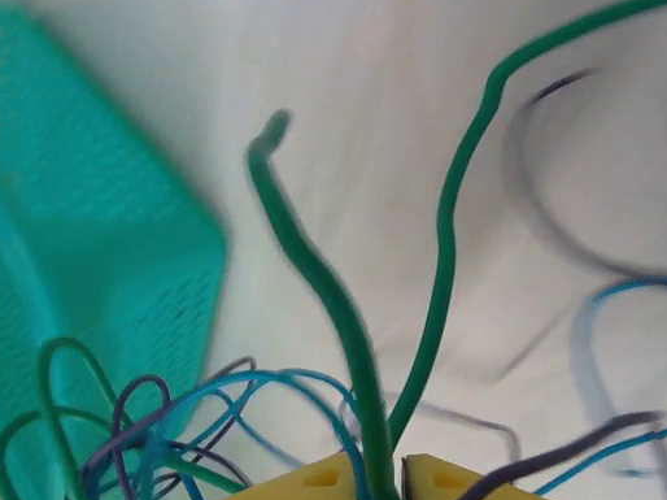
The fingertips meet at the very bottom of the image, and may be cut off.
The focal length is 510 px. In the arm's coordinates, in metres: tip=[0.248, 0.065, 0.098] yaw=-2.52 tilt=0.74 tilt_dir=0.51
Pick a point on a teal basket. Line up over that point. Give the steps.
Teal basket: at (96, 250)
Spot straight below the gripper: (579, 329)
Gap right in the image ≈ -0.186 m
Gap up in the image ≈ 0.002 m
Image right, in the arm's axes = (cos(yaw), sin(yaw)) = (cos(-2.52), sin(-2.52)) = (-0.813, -0.582)
Image up, in the arm's axes = (-sin(yaw), cos(yaw)) = (0.582, -0.813)
Move = gap right × image right + gap up × image up = -0.186 × (-0.813, -0.582) + 0.002 × (0.582, -0.813) = (0.152, 0.107) m
New position = tip + move = (0.248, 0.065) + (0.152, 0.107) = (0.400, 0.172) m
Length of the move = √(0.152² + 0.107²) = 0.186 m
Lined up before moving (within 0.02 m)? 0.186 ≥ 0.02, so no
